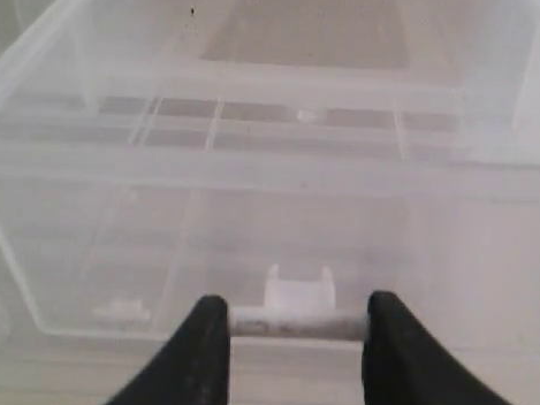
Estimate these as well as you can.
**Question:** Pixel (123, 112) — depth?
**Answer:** About 0.256 m from the camera.

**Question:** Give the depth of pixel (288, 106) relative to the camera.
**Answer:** Roughly 0.247 m from the viewpoint.

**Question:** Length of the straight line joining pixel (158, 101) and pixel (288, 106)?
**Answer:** Best guess: 0.058 m.

